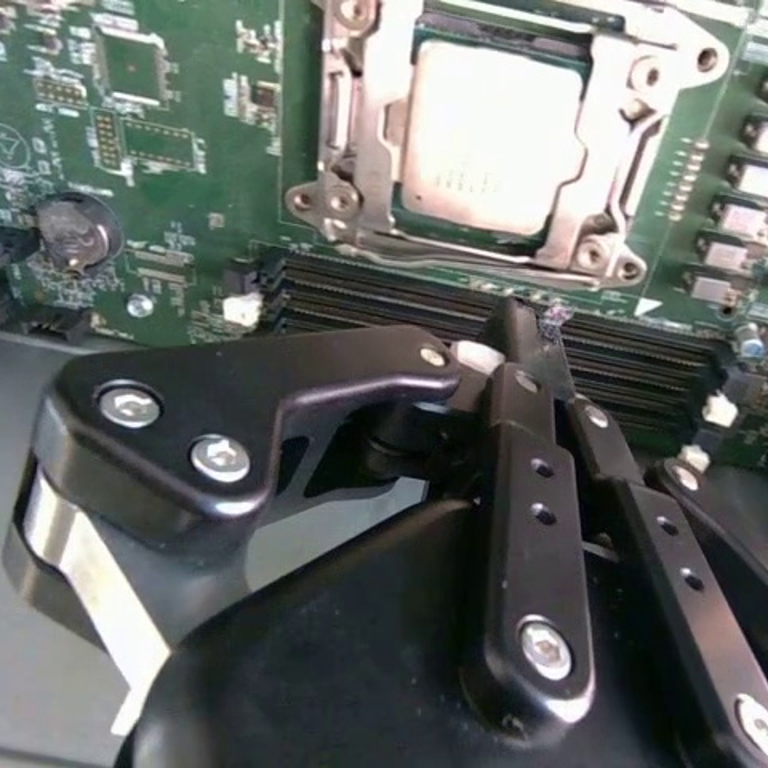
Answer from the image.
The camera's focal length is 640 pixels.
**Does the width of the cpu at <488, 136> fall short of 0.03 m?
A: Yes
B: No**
B

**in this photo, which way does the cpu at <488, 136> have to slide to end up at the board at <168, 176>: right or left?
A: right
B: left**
B

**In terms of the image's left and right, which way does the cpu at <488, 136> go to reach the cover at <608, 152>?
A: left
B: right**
B

